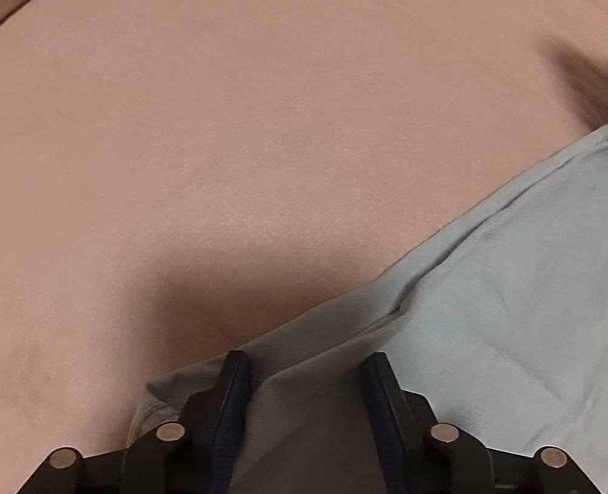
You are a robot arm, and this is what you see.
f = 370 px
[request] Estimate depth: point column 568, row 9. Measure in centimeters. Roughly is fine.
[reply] About 24 cm.
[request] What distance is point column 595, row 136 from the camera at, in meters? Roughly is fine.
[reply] Maybe 0.17 m.
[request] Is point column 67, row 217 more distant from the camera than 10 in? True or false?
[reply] false
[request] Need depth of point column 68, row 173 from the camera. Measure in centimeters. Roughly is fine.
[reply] I'd say 16 cm.
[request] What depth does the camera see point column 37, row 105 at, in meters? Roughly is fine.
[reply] Close to 0.17 m.
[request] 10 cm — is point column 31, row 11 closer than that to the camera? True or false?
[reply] false
